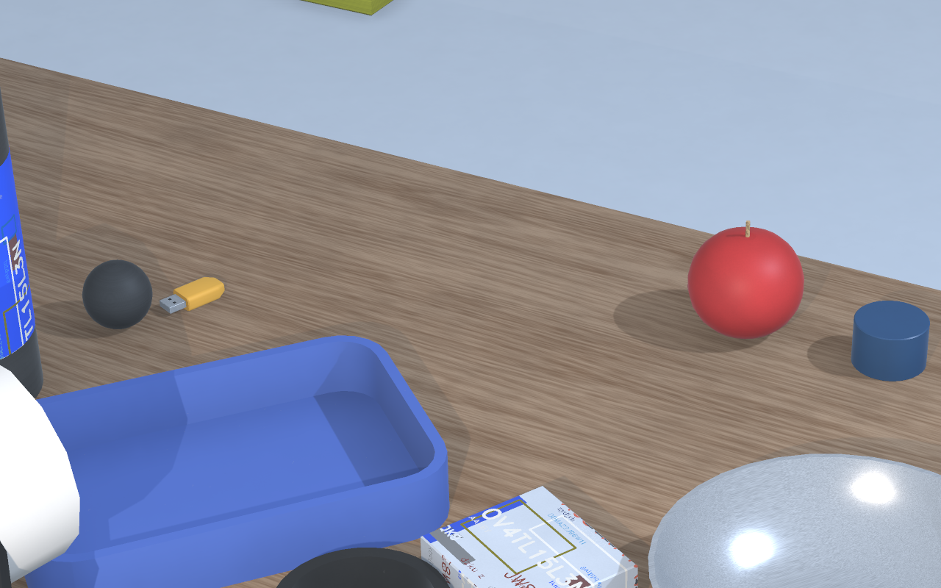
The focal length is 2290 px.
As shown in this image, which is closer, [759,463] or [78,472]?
[759,463]

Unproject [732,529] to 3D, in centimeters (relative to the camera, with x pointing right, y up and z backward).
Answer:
(13.5, -12.2, -118.4)

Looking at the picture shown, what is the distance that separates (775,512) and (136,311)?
1.405 feet

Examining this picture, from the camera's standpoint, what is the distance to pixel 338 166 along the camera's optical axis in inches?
62.68

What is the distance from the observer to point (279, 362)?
1321 millimetres

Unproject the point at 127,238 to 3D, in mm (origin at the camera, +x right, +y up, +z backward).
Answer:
(-227, 37, -1513)

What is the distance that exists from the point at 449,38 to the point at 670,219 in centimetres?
69.0

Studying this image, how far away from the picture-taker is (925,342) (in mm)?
1339

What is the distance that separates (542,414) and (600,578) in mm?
197

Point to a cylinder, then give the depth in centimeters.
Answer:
(890, 340), 132.8 centimeters

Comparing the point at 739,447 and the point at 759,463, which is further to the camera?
the point at 739,447

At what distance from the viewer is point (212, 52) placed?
370.0cm

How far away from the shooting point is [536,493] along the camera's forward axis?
1204 mm

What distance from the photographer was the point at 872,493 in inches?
47.02

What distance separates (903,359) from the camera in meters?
1.334

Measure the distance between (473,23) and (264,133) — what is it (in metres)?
2.162

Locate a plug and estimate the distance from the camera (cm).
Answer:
(193, 295), 142.9 cm

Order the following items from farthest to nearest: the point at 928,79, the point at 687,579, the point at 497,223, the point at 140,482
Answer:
the point at 928,79 > the point at 497,223 > the point at 140,482 > the point at 687,579

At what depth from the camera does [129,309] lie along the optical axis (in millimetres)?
1393
